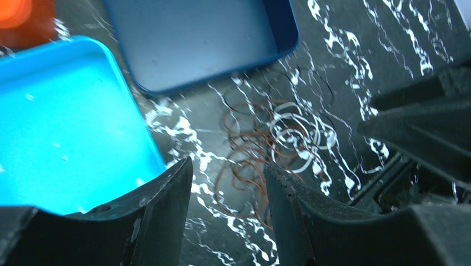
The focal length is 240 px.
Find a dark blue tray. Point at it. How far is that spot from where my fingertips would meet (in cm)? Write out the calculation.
Where the fingertips would meet: pixel (227, 163), depth ~ 14.9 cm
Dark blue tray: pixel (191, 41), depth ~ 28.5 cm
Forward = object depth - fingertip depth = 28.5 - 14.9 = 13.6 cm
Right of the fingertips ~ -4.4 cm
Down from the fingertips ~ -13.0 cm
Total distance = sqrt(forward**2 + right**2 + down**2) = sqrt(13.6**2 + (-4.4)**2 + (-13.0)**2) = 19.3 cm
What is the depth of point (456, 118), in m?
0.15
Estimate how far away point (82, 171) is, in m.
0.26
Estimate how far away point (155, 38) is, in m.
0.27
